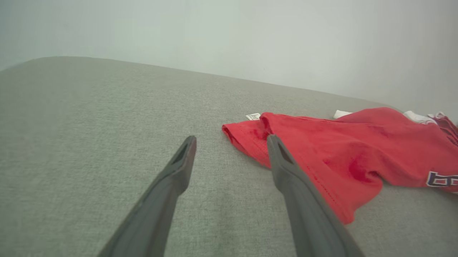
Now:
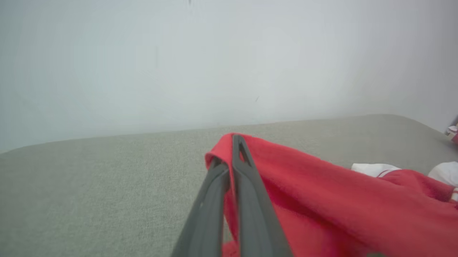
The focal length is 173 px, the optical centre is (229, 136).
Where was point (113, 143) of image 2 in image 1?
[142, 65]
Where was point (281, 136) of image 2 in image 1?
[280, 89]
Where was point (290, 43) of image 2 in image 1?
[306, 15]
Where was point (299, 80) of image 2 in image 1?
[308, 53]
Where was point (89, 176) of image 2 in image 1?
[125, 77]
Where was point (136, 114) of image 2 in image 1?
[158, 55]
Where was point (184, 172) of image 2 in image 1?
[199, 89]
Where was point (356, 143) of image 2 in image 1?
[343, 106]
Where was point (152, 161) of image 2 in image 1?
[174, 79]
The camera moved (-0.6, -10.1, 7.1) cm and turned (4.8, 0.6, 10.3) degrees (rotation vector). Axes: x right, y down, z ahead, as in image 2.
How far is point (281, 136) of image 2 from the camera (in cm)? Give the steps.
Match in image 1: (280, 89)
Lens distortion: small
Without the rotation = (280, 89) rotated by (-4.8, -0.6, -10.3) degrees = (269, 96)
Shift in y = 96 - 136 = -40 px
Pixels from centre = 96 - 136 = -40 px
Depth = (focal length * move down - pixels from centre * move ahead) / shift = (173 * (-10.1) - (-40) * 7.1) / (-40) = (-1747.3 - (-284)) / (-40) = -1463.3 / (-40) = 36.6 cm
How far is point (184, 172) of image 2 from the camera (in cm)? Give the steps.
Match in image 1: (199, 89)
Lens distortion: small
Without the rotation = (199, 89) rotated by (-4.8, -0.6, -10.3) degrees = (191, 110)
Shift in y = 110 - 172 = -62 px
Pixels from centre = 110 - 136 = -26 px
Depth = (focal length * move down - pixels from centre * move ahead) / shift = (173 * (-10.1) - (-26) * 7.1) / (-62) = (-1747.3 - (-184.6)) / (-62) = -1562.7 / (-62) = 25.2 cm
